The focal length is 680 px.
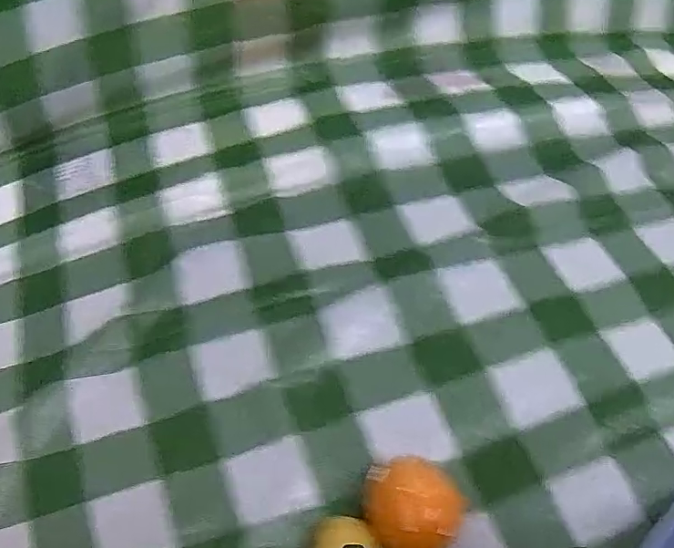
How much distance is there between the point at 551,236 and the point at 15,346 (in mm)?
283

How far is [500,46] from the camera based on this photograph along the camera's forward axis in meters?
0.470

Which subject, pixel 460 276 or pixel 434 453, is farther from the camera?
pixel 460 276

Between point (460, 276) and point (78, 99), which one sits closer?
point (460, 276)

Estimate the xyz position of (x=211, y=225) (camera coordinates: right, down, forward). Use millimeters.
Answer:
(-67, -27, 360)

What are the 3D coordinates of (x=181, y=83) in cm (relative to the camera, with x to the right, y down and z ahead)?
(-10.2, -12.3, 41.6)

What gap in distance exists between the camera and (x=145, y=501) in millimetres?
258

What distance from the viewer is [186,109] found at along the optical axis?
1.395 ft

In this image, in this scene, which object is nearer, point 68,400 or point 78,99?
point 68,400

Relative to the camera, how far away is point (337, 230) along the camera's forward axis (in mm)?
358

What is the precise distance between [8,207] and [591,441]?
35.4 centimetres

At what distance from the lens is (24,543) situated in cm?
24.2

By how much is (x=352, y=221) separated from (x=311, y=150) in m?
0.060

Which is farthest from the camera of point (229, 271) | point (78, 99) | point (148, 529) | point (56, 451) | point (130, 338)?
point (78, 99)

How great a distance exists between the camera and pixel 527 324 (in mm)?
309

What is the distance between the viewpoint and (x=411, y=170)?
38.6cm

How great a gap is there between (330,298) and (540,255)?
0.364 feet

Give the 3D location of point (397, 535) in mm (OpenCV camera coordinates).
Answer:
(20, 93, 229)

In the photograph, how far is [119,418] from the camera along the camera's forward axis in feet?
0.928

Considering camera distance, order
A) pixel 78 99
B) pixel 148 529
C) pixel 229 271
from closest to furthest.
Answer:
pixel 148 529 → pixel 229 271 → pixel 78 99

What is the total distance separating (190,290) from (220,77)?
163 mm

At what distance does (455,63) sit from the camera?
0.460 metres

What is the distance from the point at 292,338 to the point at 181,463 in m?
0.076
